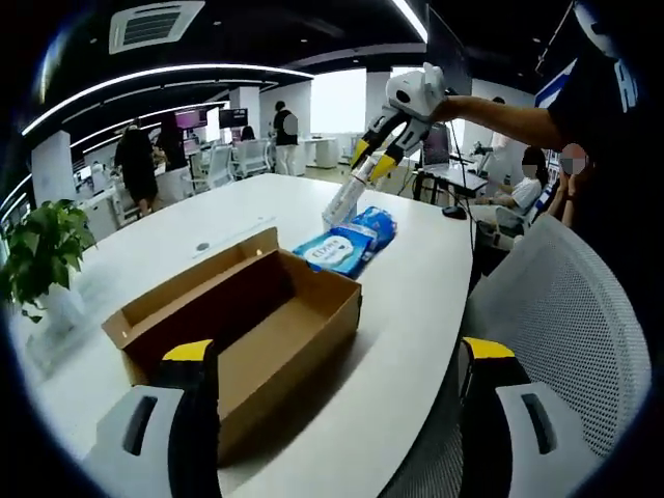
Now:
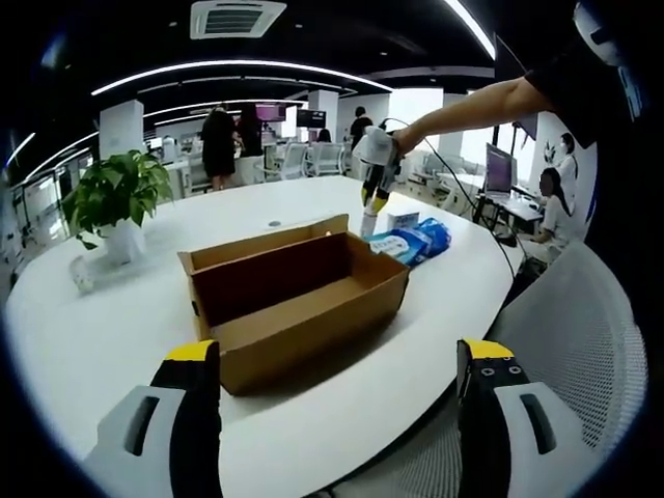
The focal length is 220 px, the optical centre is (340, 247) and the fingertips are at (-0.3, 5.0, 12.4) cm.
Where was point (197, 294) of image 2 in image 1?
[136, 366]
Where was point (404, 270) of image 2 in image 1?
[355, 289]
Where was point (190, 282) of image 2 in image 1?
[124, 356]
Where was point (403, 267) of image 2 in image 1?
[353, 285]
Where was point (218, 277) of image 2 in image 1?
[155, 335]
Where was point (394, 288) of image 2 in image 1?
[350, 311]
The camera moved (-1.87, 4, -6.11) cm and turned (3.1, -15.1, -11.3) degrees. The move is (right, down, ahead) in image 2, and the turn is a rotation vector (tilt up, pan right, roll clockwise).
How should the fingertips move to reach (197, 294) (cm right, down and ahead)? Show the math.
In image 1: (136, 366)
Lens distortion: too large to triangulate
Estimated depth ≈ 26.2 cm
Right of the camera ≈ -20.5 cm
Down from the camera ≈ 6.7 cm
Offset = (right, down, depth) - fingertips = (-20.5, 6.7, 26.2) - (-0.3, 5.0, 12.4) = (-20.2, 1.7, 13.8) cm
If I closed now, would that point be between the fingertips? no
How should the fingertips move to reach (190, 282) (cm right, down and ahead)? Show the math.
In image 1: (124, 356)
Lens distortion: too large to triangulate
Estimated depth ≈ 24.8 cm
Right of the camera ≈ -20.6 cm
Down from the camera ≈ 4.8 cm
Offset = (right, down, depth) - fingertips = (-20.6, 4.8, 24.8) - (-0.3, 5.0, 12.4) = (-20.3, -0.2, 12.4) cm
If I closed now, would that point be between the fingertips? no
